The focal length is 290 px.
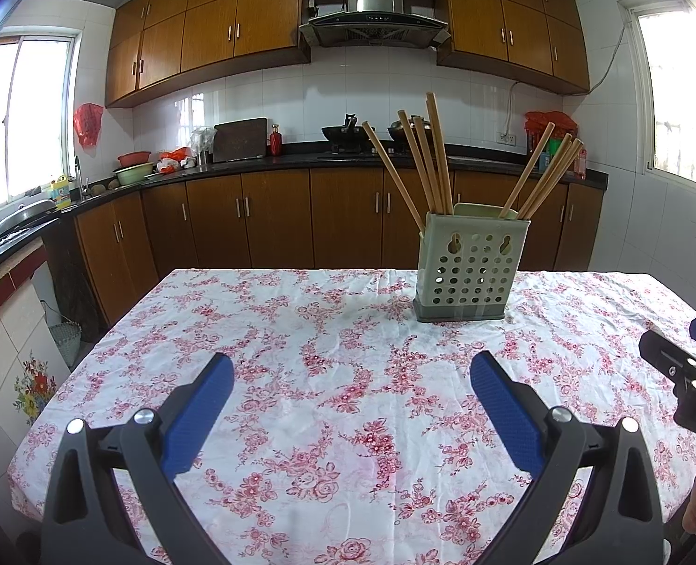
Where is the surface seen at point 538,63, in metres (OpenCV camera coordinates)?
(1.207, -1.390, 1.109)

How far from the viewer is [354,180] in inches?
54.11

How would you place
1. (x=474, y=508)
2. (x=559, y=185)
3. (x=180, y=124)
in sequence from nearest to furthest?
1. (x=474, y=508)
2. (x=559, y=185)
3. (x=180, y=124)

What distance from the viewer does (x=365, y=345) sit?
320 millimetres

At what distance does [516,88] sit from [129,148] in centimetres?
314.3

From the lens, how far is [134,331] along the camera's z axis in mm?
320

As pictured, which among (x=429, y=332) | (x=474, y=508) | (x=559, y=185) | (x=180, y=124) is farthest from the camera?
(x=180, y=124)

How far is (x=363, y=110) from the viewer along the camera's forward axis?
1.678 m

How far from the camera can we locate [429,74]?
1529mm

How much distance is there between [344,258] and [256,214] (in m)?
0.539

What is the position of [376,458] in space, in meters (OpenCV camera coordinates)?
(0.021, 0.136, 0.192)

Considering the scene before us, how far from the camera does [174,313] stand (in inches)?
14.53

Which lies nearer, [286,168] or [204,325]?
[204,325]

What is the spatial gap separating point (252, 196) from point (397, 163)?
775mm

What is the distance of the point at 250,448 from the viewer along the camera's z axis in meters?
0.196

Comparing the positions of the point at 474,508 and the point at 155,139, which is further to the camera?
the point at 155,139

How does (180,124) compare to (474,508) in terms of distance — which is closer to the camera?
(474,508)

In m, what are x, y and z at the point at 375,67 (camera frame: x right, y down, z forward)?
(0.181, -1.448, 1.532)

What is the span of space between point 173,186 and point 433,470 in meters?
1.784

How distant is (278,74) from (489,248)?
200.0cm

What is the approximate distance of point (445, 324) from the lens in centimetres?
35.2

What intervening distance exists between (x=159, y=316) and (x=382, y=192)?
4.075 feet

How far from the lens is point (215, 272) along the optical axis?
495 mm
